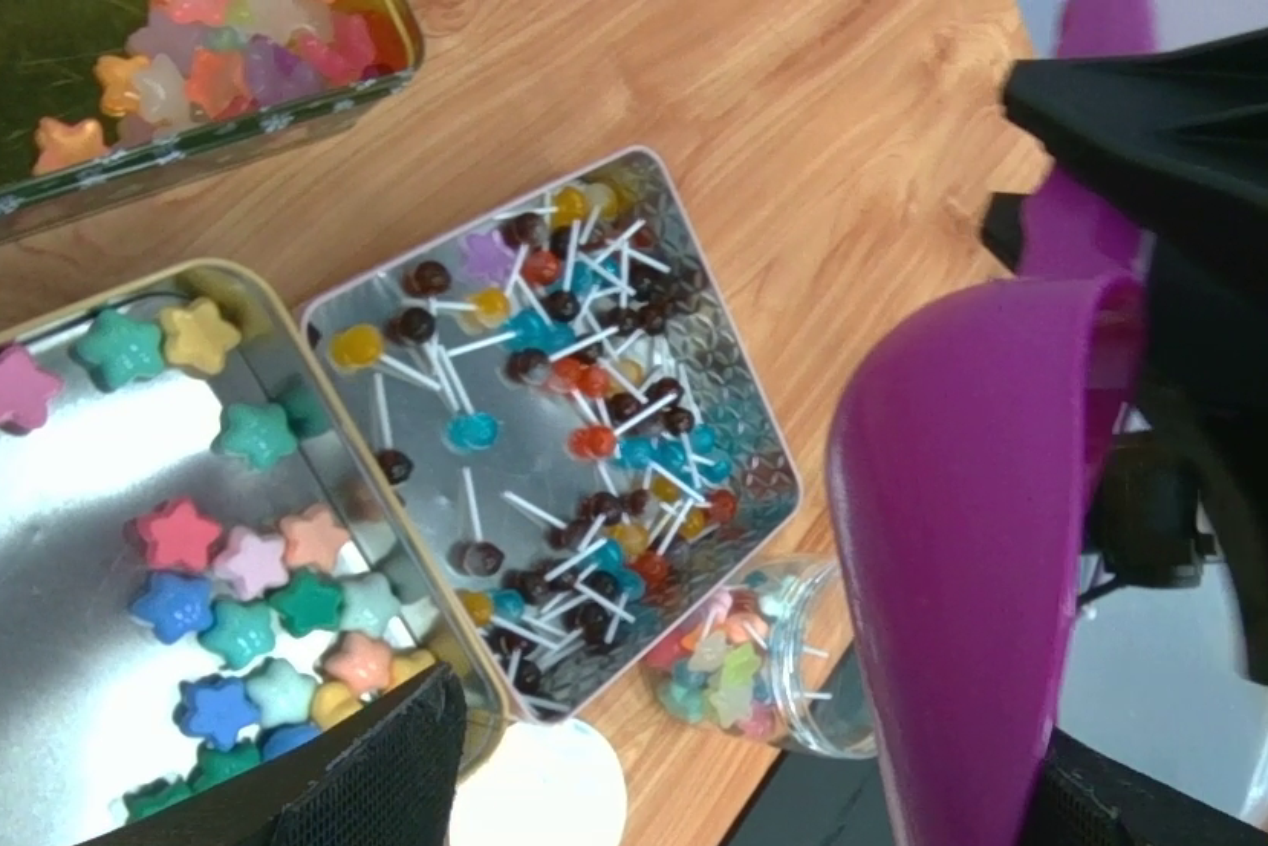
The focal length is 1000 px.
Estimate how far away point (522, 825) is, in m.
0.40
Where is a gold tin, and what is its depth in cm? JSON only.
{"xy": [274, 317], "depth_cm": 30.0}
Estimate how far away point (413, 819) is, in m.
0.12
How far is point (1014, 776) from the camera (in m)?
0.10
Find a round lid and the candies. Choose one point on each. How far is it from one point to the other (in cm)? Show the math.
Round lid: pixel (536, 816), depth: about 40.7 cm
Candies: pixel (178, 536), depth: about 31.3 cm
Offset in the image plane: about 14.9 cm
Depth offset = 40.7 - 31.3 = 9.4 cm
Distance = sqrt(offset in the image plane^2 + depth offset^2) = sqrt(14.9^2 + 9.4^2) = 17.6 cm
